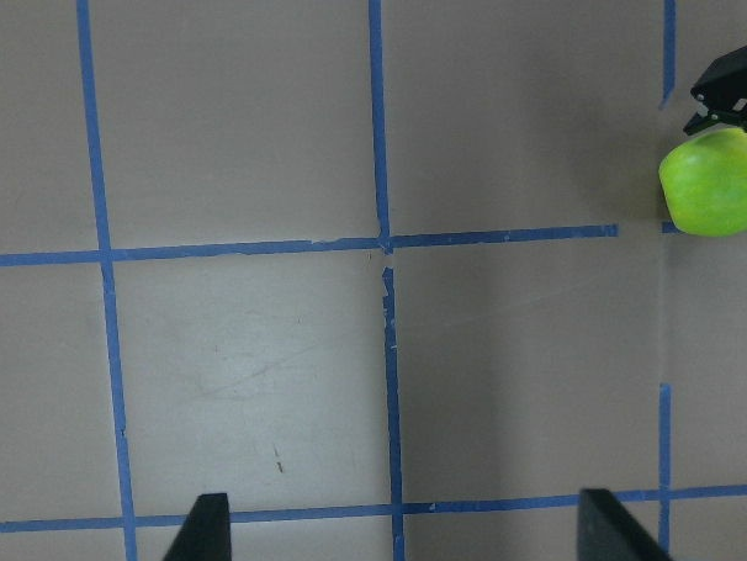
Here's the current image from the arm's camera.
### Compute the displacement from the fingertips to the green apple in the end-effector frame. In cm, please.
Right by 24.9 centimetres, up by 12.1 centimetres and forward by 28.9 centimetres.

